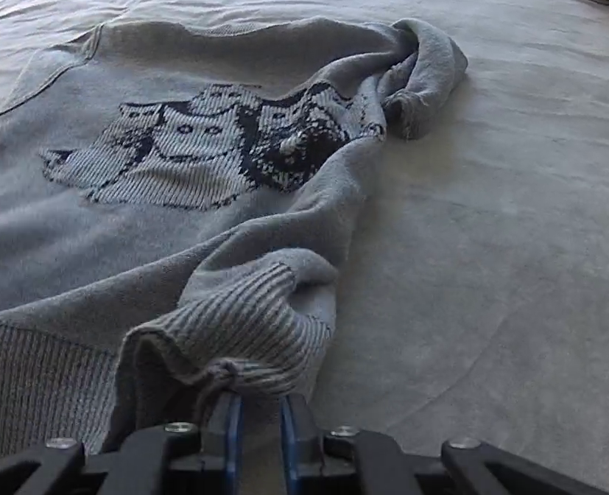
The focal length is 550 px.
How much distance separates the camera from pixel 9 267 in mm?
272

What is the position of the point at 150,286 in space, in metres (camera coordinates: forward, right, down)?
(0.231, -0.066, 0.017)

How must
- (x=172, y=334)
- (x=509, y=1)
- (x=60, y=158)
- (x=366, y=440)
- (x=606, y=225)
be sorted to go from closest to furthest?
1. (x=366, y=440)
2. (x=172, y=334)
3. (x=606, y=225)
4. (x=60, y=158)
5. (x=509, y=1)

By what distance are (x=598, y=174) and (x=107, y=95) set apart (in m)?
0.421

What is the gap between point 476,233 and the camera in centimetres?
32.5

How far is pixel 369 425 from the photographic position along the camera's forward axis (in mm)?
237

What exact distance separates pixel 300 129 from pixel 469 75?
7.73 inches

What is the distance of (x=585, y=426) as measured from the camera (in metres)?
0.228

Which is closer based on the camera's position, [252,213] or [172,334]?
[172,334]

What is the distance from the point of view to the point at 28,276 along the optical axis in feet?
0.883

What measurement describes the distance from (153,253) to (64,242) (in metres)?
0.061

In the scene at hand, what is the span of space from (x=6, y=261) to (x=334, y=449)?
0.816ft

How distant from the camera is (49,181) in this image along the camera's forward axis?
0.377m

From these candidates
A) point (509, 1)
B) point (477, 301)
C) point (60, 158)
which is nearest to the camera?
point (477, 301)

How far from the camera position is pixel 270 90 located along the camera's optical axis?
45.5 centimetres

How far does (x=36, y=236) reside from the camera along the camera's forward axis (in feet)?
1.026

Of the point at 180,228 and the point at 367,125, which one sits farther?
the point at 367,125

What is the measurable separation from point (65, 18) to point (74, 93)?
29.4 cm

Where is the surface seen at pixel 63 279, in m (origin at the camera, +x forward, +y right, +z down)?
(0.276, -0.130, 0.017)

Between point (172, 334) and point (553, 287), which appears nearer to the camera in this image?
point (172, 334)

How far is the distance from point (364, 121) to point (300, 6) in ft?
1.020

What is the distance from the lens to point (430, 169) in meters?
0.372

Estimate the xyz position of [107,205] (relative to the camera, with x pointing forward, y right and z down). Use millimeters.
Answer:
(348, -130, -29)
